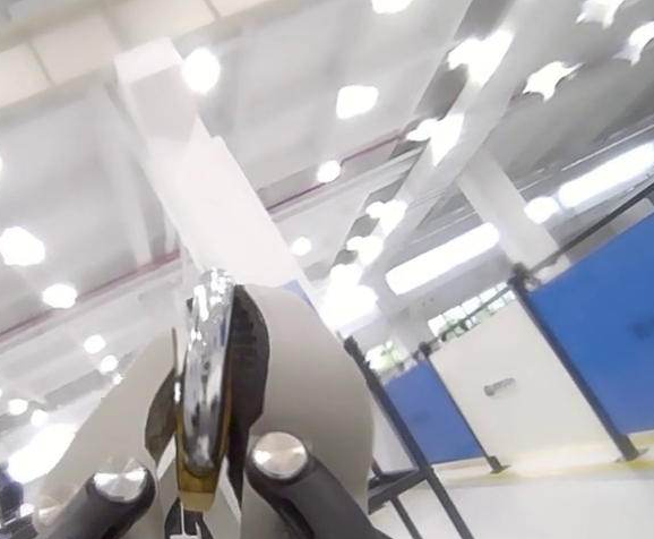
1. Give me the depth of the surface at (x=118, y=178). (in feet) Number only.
14
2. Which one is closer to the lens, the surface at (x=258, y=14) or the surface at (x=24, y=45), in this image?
surface at (x=24, y=45)
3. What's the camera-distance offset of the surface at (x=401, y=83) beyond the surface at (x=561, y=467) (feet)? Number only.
5
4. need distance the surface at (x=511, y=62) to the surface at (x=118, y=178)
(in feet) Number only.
12
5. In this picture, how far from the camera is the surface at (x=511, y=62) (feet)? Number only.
17
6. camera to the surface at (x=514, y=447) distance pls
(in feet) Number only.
13
